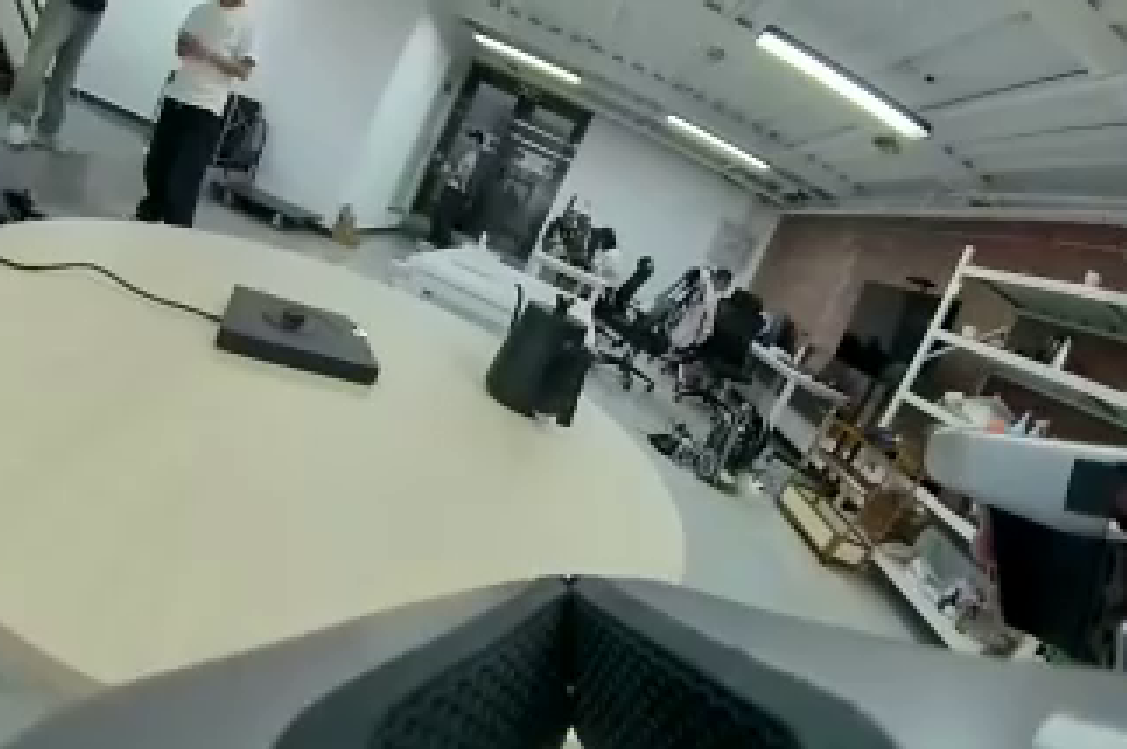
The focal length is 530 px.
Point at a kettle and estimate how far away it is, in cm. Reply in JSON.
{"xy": [540, 365], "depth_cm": 77.4}
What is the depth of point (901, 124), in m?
2.88
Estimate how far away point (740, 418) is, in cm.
320.7
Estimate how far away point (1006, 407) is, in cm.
258.2
